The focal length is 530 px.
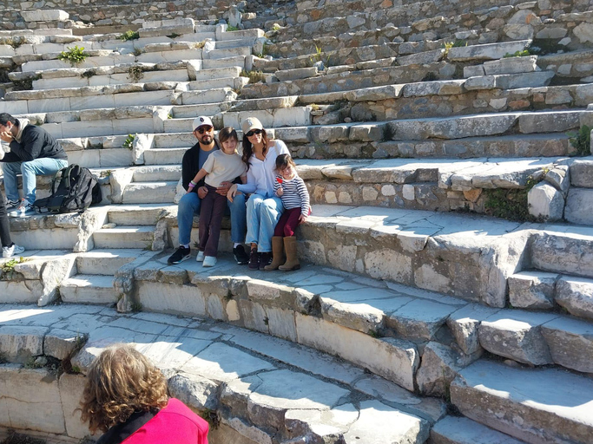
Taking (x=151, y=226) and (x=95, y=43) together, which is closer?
(x=151, y=226)

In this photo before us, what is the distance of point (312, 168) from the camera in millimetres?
5642

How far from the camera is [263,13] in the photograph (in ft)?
36.1

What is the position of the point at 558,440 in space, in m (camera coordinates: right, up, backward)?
(1.35, -1.12, -2.77)

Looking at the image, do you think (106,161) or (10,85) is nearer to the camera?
(106,161)

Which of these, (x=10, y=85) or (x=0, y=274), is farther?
(x=10, y=85)

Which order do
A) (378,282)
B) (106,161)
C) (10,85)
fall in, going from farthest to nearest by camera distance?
(10,85) > (106,161) > (378,282)

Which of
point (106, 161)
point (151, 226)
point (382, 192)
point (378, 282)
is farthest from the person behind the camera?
point (106, 161)

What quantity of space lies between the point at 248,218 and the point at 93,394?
2836 millimetres

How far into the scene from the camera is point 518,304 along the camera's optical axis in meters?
3.50

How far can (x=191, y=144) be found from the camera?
735 cm

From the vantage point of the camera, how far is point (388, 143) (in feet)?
19.4

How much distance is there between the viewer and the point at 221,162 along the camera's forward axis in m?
5.31

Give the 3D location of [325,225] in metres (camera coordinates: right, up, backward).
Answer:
(0.25, -0.03, -4.69)

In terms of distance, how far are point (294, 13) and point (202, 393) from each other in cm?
812

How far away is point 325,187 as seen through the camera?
18.1ft

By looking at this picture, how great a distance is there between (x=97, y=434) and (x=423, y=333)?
2837 millimetres

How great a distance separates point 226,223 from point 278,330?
1.54m

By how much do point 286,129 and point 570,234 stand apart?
379cm

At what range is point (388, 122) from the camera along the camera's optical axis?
6077mm

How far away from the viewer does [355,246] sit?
14.8 ft

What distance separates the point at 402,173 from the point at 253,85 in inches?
153

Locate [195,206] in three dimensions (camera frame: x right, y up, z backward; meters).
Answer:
(-1.02, 0.15, -5.38)
